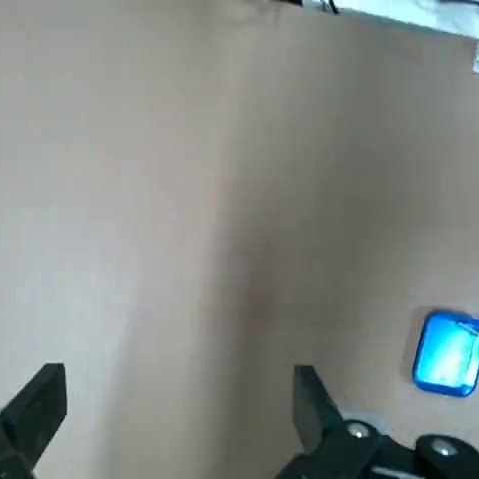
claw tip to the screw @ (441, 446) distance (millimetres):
93
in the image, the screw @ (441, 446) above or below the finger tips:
below
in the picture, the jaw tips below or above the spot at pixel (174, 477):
above
